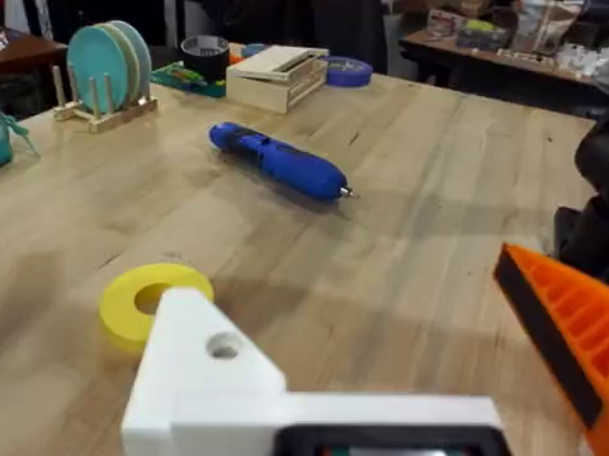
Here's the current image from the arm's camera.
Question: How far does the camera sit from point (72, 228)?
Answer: Roughly 17.9 inches.

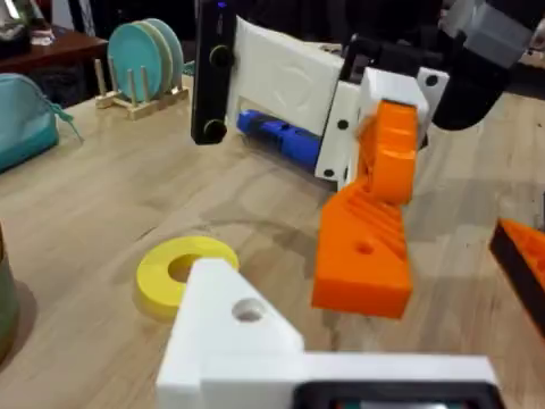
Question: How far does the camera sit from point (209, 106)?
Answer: Roughly 13.7 inches.

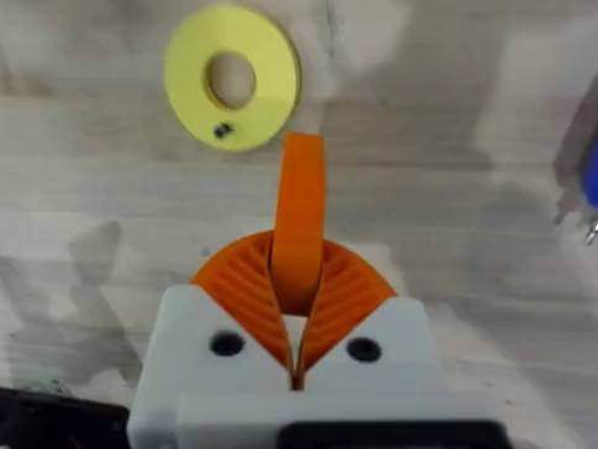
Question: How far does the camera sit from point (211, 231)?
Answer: Roughly 14.2 inches.

